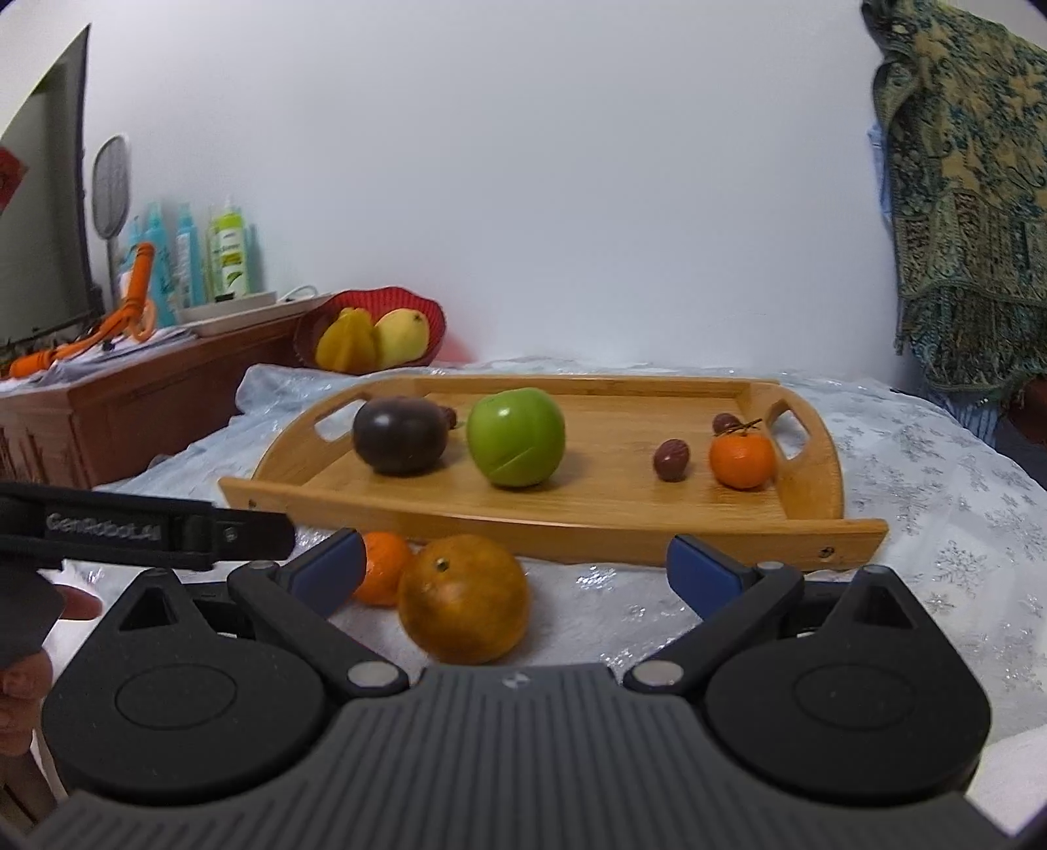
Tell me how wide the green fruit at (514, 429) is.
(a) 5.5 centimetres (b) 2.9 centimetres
(a) 5.5 centimetres
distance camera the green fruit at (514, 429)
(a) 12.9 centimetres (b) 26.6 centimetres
(b) 26.6 centimetres
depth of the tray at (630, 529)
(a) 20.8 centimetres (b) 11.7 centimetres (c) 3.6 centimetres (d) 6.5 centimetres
(a) 20.8 centimetres
